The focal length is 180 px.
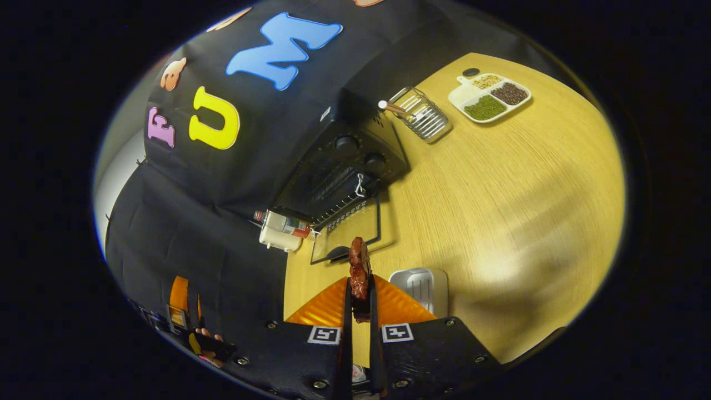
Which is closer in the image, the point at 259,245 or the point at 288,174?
the point at 288,174

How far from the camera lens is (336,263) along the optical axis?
430mm

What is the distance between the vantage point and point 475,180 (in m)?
0.217

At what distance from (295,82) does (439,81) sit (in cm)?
43.8

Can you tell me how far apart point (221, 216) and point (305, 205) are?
85.7cm

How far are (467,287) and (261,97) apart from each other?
761mm

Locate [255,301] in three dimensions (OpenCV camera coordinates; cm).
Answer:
(-71.3, 77.5, 92.4)

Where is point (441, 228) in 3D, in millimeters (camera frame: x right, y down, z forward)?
(124, 41, 238)

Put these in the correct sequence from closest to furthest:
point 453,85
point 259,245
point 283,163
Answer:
point 453,85 < point 283,163 < point 259,245

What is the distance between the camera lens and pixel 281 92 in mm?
446

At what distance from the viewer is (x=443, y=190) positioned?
261mm

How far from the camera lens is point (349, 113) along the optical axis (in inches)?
10.99

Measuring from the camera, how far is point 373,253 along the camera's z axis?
0.337 meters

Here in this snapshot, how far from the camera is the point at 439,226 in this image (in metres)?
0.243

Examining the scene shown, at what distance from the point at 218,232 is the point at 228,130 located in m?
0.682

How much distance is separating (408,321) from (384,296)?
3.2cm

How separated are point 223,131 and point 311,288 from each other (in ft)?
2.484

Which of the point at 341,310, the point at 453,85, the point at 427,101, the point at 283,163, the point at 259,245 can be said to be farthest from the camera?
the point at 259,245

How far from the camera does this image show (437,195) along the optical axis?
0.878 ft

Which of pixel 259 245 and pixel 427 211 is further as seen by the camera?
pixel 259 245

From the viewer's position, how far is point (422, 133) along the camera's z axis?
0.980ft

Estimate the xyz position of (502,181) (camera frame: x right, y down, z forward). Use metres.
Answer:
(0.194, -0.034, 0.177)

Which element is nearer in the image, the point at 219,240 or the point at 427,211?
the point at 427,211
